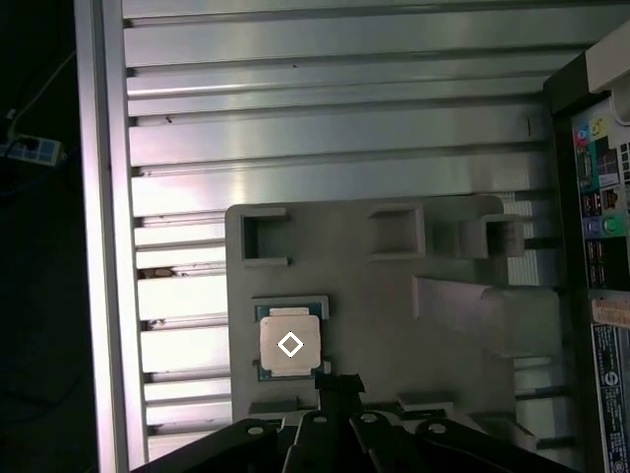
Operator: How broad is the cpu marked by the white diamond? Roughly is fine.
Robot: roughly 0.04 m
